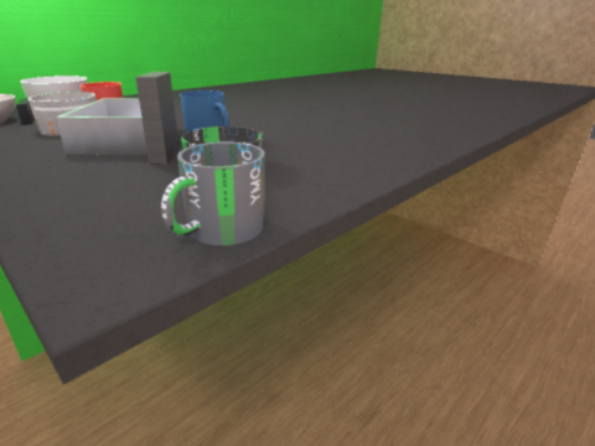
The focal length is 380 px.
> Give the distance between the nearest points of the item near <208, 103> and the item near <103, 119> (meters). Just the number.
0.042
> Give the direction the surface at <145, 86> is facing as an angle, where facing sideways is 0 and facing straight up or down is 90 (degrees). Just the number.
0
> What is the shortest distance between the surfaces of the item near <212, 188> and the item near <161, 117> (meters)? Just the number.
0.192
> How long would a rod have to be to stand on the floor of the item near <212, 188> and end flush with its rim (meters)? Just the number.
0.075
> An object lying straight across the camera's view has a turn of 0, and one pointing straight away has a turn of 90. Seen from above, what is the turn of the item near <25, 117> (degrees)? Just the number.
63
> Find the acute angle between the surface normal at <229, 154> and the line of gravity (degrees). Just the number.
90
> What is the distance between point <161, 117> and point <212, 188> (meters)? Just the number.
0.272
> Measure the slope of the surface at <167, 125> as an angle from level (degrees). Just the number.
89
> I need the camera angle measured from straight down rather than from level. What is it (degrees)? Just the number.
63
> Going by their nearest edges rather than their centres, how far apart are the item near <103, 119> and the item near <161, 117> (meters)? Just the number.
0.019
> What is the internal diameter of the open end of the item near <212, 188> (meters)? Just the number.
0.076
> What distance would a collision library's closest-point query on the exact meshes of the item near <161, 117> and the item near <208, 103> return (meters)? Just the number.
0.047
